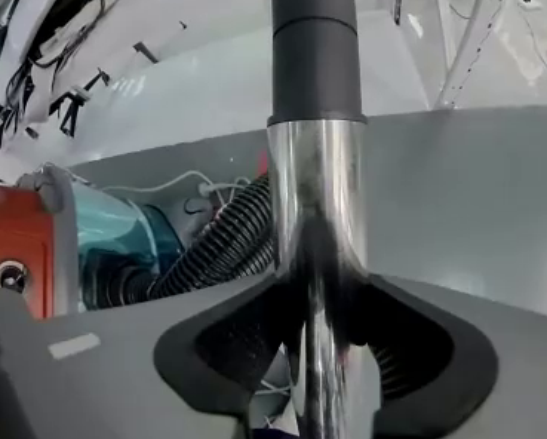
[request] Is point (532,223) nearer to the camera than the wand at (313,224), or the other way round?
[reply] The wand at (313,224) is in front.
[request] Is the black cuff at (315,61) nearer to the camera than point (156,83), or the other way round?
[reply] The black cuff at (315,61) is in front.
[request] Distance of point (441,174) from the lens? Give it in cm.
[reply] Looks like 37.5 cm.
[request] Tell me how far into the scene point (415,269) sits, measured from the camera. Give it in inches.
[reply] That's 14.9 in.
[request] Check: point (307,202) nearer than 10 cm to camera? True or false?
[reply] true
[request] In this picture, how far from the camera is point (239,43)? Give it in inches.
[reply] 32.0 in, roughly.
